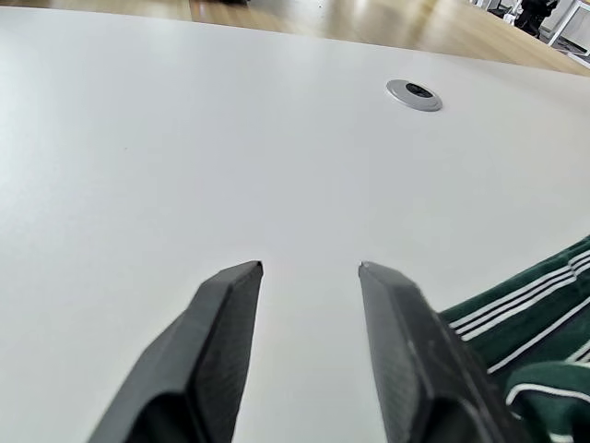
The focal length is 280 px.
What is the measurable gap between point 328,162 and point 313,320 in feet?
0.41

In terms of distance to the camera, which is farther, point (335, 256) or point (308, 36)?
point (308, 36)

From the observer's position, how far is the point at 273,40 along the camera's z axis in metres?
0.33

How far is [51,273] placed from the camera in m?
0.13

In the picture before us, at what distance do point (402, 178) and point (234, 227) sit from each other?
138 millimetres

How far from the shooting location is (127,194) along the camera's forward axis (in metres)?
0.16

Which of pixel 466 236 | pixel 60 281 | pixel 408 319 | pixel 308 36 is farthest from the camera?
pixel 308 36

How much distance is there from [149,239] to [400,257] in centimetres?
14.5

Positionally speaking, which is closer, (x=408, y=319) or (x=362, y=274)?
(x=408, y=319)

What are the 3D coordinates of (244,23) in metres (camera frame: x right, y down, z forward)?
(-0.074, -0.284, 0.366)

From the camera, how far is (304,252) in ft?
0.53

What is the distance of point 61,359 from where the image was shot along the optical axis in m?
0.11

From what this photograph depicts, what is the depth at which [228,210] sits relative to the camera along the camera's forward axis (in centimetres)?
16.9

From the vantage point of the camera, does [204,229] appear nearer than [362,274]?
No

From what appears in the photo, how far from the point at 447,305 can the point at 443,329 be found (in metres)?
0.11

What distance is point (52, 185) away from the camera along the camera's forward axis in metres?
0.16

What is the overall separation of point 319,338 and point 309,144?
153 millimetres

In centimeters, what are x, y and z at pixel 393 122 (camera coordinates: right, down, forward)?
(9.0, -11.6, 27.4)

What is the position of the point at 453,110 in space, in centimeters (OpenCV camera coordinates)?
(17.3, -14.9, 32.0)

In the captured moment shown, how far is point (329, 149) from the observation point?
0.22 meters

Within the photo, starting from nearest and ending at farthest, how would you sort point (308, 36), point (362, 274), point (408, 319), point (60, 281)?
point (408, 319), point (362, 274), point (60, 281), point (308, 36)

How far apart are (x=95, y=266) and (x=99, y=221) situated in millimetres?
27

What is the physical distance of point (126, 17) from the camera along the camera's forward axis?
28.6cm
